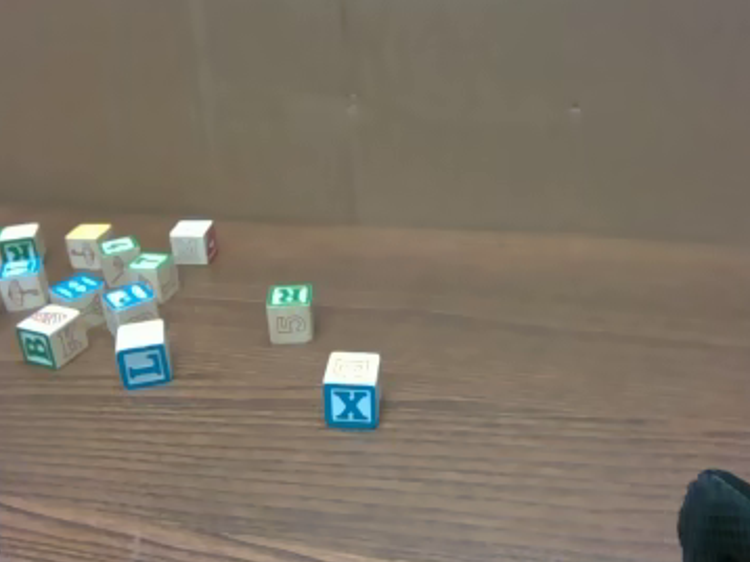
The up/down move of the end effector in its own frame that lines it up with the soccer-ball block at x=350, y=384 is 15.1 cm down.
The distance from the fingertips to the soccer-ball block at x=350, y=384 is 28.3 cm.
